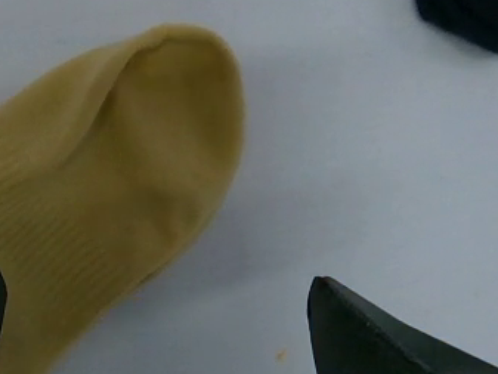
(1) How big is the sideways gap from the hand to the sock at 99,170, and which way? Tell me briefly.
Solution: Should be 1.9 cm left.
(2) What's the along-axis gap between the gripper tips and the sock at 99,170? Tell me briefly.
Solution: 4.2 cm along the approach axis.
